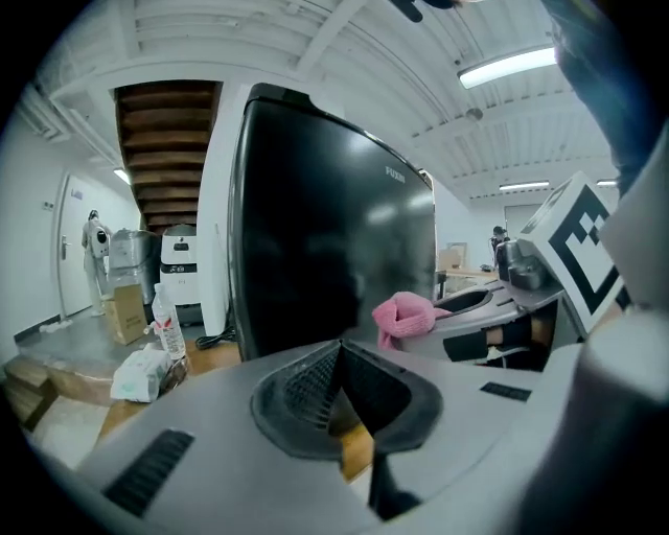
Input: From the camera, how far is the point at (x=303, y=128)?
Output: It's about 13.5 centimeters away.
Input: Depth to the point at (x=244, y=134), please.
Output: Approximately 10.5 centimeters.
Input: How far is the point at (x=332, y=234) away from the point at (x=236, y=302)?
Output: 11.5 centimeters or so.
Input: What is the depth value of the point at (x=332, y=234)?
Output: It's roughly 16.8 centimeters from the lens.
